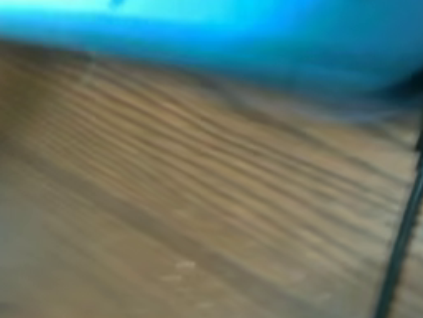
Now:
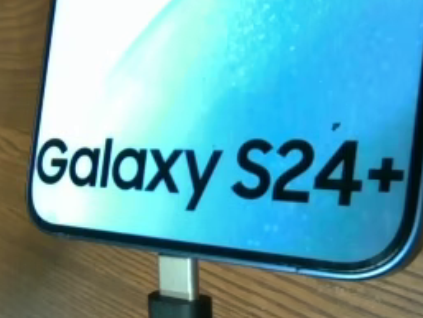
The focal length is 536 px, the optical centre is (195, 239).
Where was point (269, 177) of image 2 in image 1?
moved
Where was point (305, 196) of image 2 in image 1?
moved
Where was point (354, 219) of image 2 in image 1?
moved
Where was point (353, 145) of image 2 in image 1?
moved
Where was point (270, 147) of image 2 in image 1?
moved
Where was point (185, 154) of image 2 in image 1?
out of view
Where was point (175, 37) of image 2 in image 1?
out of view
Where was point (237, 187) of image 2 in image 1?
out of view
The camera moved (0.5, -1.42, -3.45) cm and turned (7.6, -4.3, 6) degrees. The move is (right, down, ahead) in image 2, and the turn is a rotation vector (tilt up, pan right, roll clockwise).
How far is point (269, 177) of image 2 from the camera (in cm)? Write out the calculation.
Match in image 1: it moved, so can't triangulate
Estimated depth ~ 8.2 cm
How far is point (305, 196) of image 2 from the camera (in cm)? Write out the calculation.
Match in image 1: it moved, so can't triangulate
Estimated depth ~ 7.9 cm
